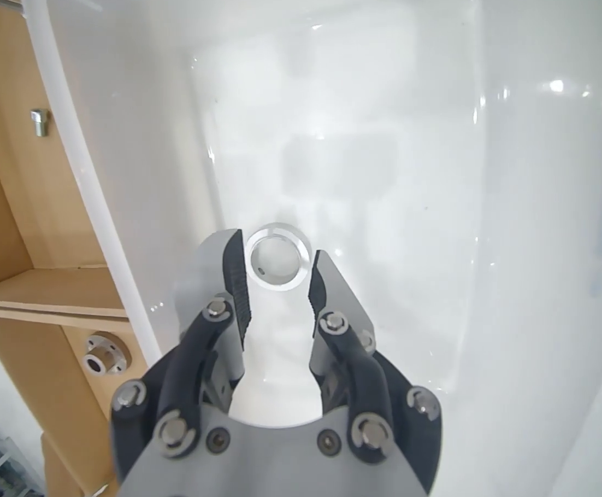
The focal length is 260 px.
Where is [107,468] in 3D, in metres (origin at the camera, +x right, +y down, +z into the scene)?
(-0.276, 0.317, 0.316)

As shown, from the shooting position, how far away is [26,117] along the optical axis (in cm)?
18.8

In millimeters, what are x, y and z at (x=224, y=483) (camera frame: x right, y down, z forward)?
(-15, 48, 48)

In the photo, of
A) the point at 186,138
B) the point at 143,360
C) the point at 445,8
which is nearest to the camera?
the point at 445,8

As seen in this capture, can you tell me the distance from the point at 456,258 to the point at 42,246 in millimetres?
367

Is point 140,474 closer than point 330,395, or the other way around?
point 140,474

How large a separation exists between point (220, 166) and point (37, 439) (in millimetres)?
3264

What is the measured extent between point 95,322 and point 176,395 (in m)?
0.151

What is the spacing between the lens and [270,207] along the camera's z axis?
0.187 metres

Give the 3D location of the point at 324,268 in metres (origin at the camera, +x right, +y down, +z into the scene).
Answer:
(0.010, 0.009, 0.120)

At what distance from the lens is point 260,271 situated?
0.202 metres

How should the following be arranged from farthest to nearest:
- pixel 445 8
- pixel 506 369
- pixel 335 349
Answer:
1. pixel 506 369
2. pixel 445 8
3. pixel 335 349

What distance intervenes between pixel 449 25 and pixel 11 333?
0.439 meters

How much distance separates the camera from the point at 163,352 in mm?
127

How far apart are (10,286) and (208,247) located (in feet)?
0.810

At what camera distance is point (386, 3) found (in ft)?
0.461

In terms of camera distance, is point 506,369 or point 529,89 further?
point 506,369

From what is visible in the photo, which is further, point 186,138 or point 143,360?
point 143,360

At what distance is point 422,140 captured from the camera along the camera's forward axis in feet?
0.528

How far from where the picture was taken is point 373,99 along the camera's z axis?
15.7 cm

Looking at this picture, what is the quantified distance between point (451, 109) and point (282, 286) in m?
0.152

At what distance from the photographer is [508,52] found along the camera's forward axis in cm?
14.1

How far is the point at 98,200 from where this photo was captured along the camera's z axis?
0.100 meters
